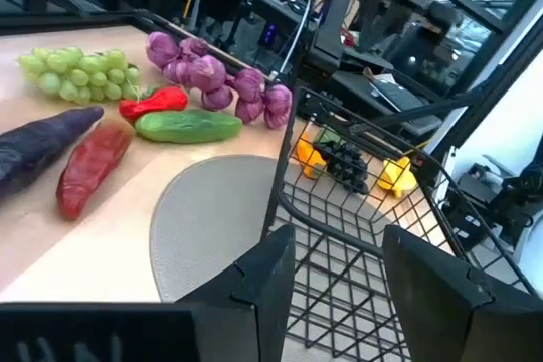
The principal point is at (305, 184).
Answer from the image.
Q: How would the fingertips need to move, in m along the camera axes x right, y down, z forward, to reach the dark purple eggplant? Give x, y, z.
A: [-0.226, -0.042, 0.133]
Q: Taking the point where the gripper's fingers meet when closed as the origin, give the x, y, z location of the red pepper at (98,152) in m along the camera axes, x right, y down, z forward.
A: [-0.198, -0.046, 0.182]
